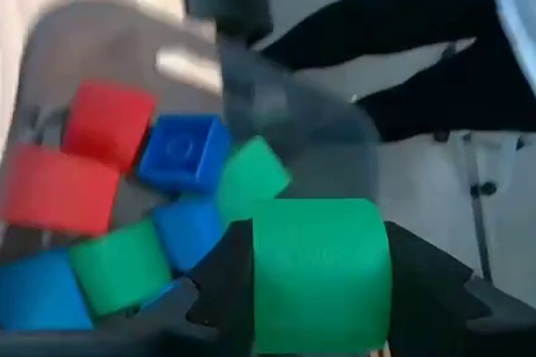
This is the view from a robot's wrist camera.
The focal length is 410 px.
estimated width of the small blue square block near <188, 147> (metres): 0.04
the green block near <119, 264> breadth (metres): 0.03
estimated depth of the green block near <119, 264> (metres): 0.17
